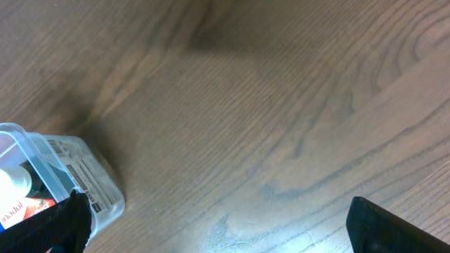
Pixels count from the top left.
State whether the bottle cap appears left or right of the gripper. Left
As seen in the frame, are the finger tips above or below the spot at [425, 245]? Above
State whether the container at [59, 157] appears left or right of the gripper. Left
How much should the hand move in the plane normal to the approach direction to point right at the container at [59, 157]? Left 6.0 in, down 2.4 in
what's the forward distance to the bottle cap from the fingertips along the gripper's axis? 3.5 in
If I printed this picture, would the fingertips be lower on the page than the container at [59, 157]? Yes
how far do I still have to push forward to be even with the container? 5.3 in
